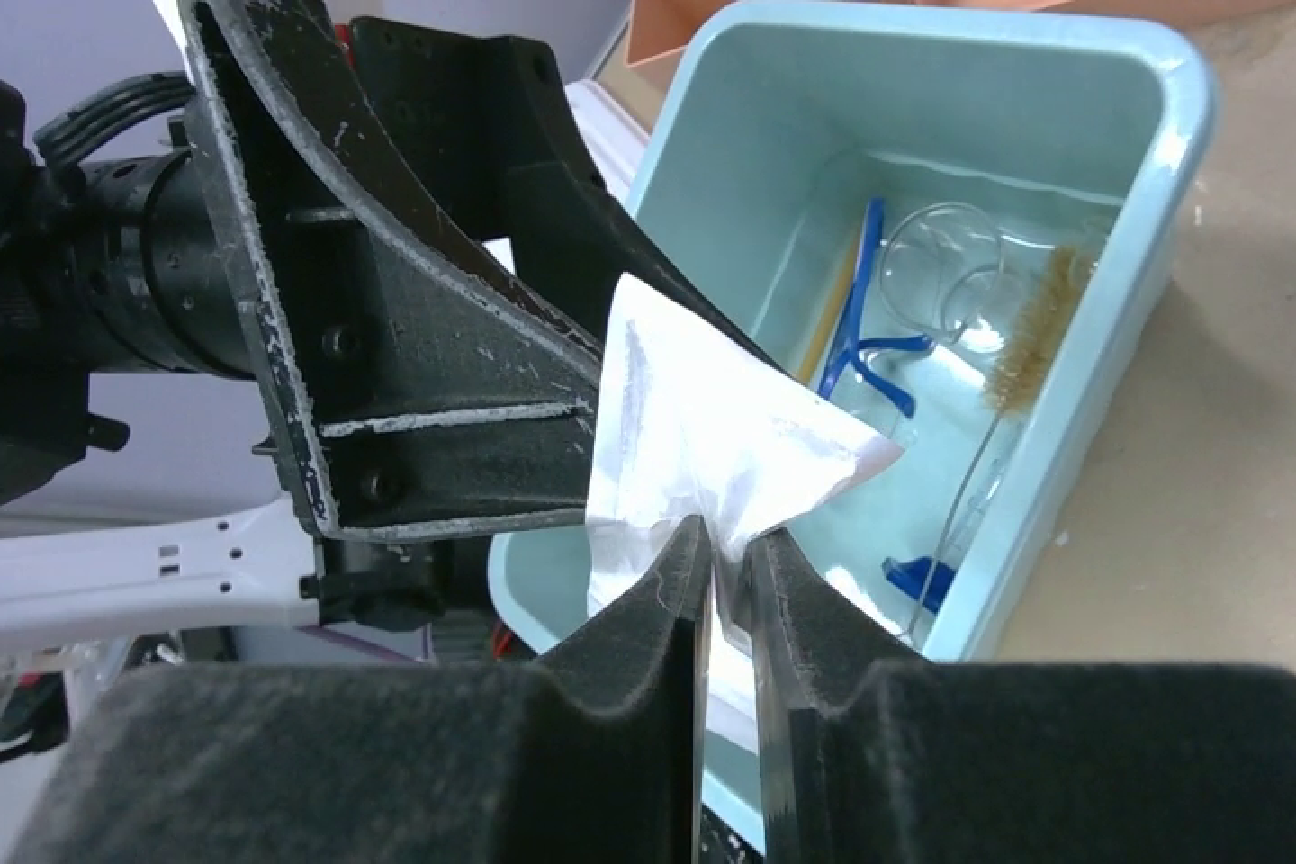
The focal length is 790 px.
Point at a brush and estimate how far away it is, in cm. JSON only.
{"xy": [1028, 355], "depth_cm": 34.7}
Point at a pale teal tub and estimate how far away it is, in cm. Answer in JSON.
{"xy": [1034, 116], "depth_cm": 29.0}
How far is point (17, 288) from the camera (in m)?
0.182
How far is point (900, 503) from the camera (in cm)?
39.9
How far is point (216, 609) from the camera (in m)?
0.409
